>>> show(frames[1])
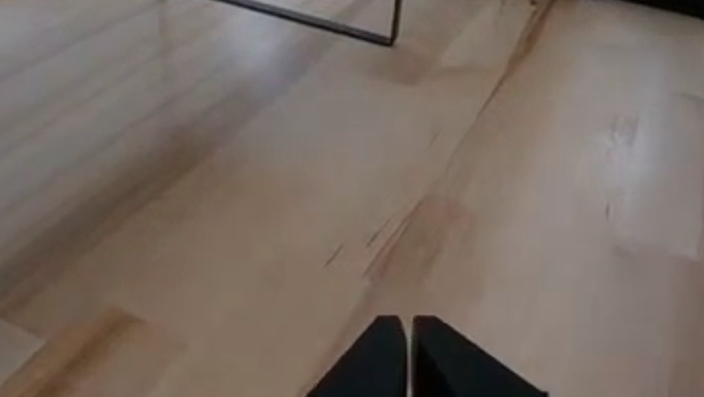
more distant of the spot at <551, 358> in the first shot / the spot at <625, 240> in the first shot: The spot at <625, 240> in the first shot.
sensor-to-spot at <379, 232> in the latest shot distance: 12.2 in.
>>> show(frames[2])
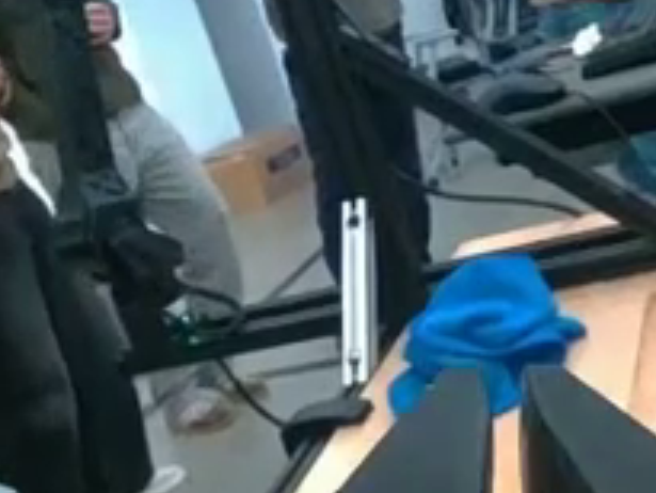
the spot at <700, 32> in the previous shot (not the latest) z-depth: 22.6 in.
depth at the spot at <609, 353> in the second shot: 24.8 in.
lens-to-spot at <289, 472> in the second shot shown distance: 25.0 in.
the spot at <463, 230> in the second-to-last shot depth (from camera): 12.6 in.
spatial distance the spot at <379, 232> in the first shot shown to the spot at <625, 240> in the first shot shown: 5.0 in.
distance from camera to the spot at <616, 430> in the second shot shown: 3.3 in.
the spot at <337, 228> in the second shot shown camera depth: 32.2 in.
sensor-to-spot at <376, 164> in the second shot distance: 31.7 in.
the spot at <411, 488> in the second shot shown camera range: 3.0 in.
